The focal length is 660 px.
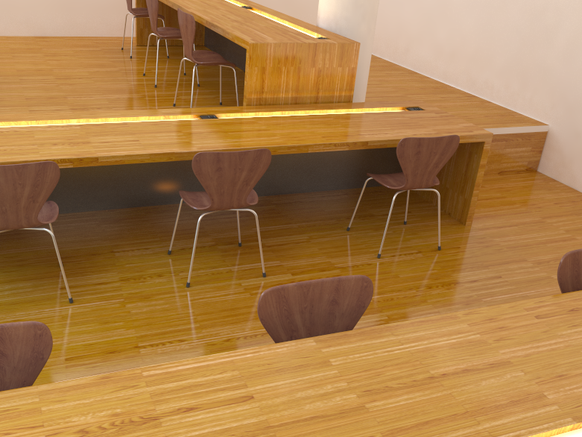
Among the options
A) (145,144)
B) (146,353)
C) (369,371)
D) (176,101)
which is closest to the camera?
(369,371)

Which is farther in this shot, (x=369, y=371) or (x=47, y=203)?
(x=47, y=203)

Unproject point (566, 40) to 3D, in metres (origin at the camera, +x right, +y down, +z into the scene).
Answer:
(2.03, -1.31, 5.06)

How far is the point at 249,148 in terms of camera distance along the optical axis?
11.1 ft

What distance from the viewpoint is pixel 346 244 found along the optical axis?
3853mm

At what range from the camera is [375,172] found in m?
4.70

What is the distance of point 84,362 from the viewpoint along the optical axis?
262 cm

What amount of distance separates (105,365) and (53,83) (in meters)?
3.20

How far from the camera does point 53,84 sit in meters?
5.11

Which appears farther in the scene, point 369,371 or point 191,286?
point 191,286

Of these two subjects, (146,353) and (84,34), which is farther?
(84,34)

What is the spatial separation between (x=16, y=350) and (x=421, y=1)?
5.84 meters

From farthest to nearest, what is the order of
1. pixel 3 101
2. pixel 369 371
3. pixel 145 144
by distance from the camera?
pixel 3 101 → pixel 145 144 → pixel 369 371

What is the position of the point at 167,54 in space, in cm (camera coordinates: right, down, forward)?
(-119, -157, 636)

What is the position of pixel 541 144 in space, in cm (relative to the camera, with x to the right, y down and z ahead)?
(195, -58, 530)

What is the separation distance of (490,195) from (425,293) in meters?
1.65

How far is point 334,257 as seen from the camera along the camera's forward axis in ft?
12.1

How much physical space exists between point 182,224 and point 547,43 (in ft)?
10.6

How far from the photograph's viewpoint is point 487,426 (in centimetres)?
161

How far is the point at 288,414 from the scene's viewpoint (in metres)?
1.57

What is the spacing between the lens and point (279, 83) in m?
4.18

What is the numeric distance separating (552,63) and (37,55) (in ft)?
14.4

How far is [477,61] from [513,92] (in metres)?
0.54
